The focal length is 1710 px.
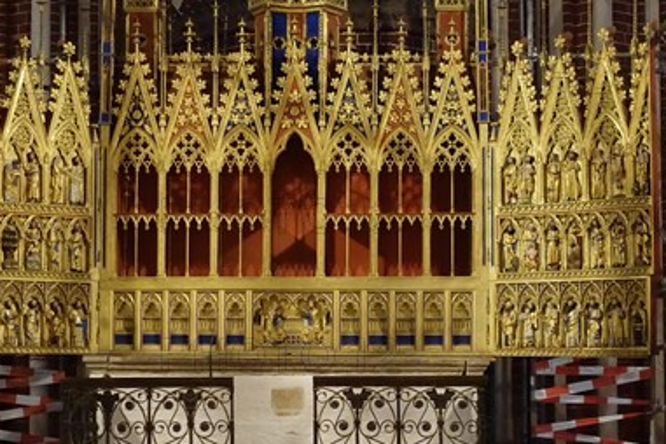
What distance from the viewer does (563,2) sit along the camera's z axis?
57.4 feet

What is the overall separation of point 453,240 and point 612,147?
1.57m

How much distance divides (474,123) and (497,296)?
4.64 ft

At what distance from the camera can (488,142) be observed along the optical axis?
1374 centimetres

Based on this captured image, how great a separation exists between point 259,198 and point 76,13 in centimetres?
458

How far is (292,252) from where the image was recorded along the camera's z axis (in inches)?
557

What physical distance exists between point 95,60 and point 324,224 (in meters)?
4.72

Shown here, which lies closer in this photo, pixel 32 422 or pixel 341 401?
pixel 341 401

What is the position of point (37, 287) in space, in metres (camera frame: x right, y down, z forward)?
(-2.33, 0.52, 13.44)

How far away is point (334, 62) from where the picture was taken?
560 inches

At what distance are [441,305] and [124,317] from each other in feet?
8.41

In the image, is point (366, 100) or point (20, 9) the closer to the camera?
point (366, 100)

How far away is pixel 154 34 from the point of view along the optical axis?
46.9 ft

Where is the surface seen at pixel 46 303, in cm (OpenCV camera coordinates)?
(-227, 64, 1348)

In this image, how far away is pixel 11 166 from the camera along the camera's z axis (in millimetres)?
13474

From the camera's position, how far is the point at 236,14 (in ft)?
63.7

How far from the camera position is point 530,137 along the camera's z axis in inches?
533

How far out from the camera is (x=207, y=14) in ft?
57.9

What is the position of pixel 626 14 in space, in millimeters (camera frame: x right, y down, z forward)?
(2973, -2096, 17324)

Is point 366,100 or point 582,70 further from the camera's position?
point 582,70

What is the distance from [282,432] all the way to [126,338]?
64.4 inches
